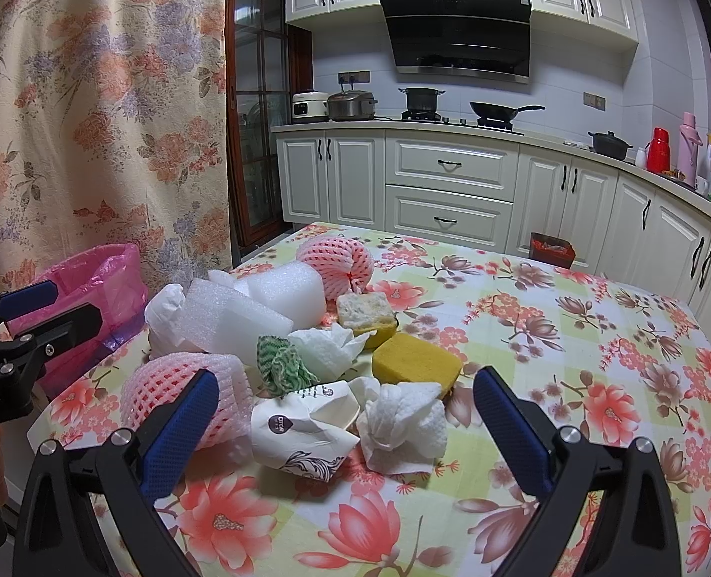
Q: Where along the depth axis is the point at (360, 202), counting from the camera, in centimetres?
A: Around 183.2 cm.
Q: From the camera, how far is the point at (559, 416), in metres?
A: Around 0.209 m.
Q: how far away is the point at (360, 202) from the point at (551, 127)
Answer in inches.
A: Around 55.3 in.
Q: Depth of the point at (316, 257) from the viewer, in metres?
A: Around 0.349 m.
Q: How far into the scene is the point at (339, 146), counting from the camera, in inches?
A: Around 66.7 in.
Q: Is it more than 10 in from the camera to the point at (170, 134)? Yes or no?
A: Yes.
